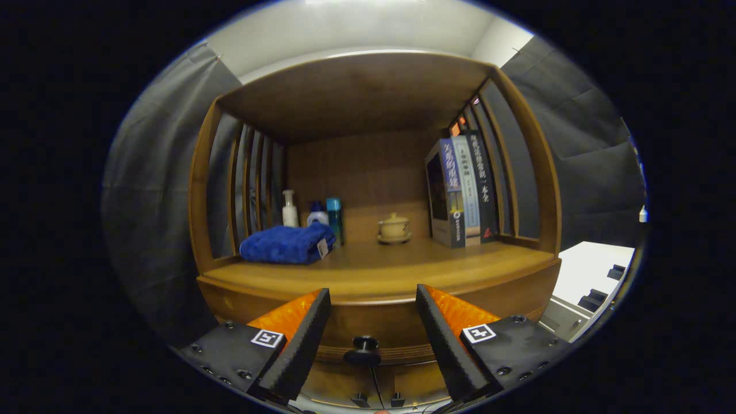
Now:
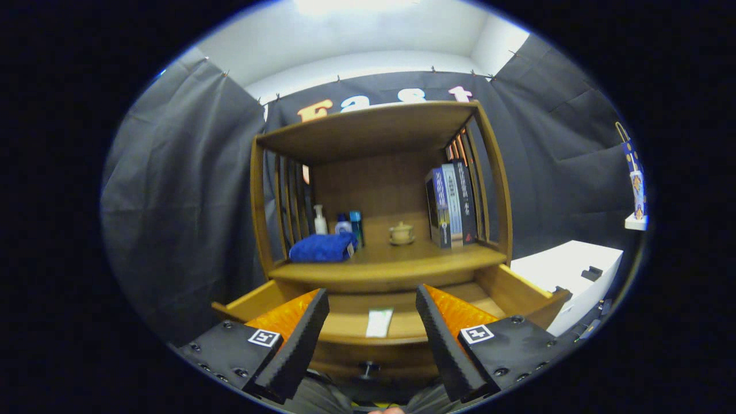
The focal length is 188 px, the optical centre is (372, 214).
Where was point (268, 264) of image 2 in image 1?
[204, 261]
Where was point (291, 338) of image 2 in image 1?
on the gripper
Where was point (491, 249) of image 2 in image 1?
[525, 247]
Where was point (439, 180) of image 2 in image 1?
[448, 154]
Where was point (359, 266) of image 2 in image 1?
[334, 271]
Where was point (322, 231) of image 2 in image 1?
[291, 223]
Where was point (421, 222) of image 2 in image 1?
[419, 215]
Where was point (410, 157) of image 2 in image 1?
[405, 136]
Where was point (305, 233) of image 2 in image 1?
[268, 224]
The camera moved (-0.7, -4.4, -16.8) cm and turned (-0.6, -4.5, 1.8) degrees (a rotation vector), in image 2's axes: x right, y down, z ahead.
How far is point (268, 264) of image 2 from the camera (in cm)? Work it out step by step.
In image 1: (204, 261)
Lens distortion: too large to triangulate
Depth ≈ 42.7 cm
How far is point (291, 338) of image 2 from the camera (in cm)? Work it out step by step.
In image 1: it moves with the camera, so can't triangulate
Depth ≈ 6.8 cm
